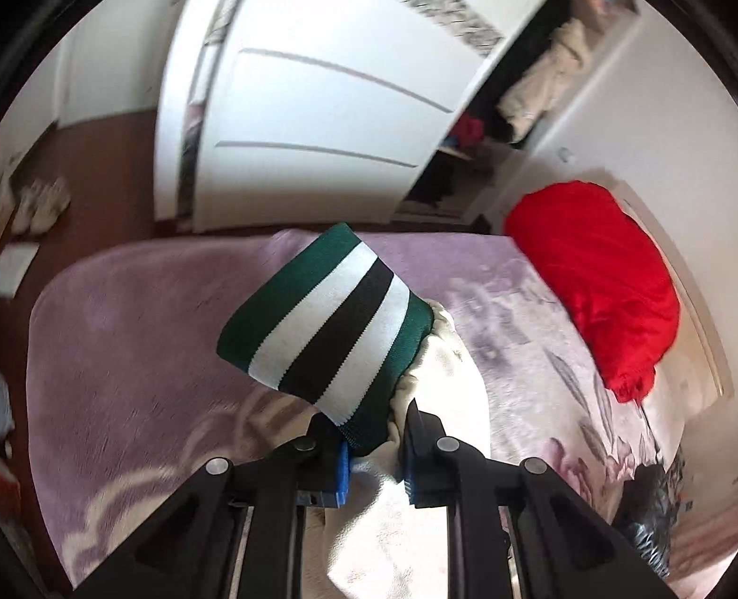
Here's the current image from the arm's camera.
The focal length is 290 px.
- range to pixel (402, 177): 103 cm
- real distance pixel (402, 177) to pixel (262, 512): 112 cm
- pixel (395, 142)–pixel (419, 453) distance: 97 cm
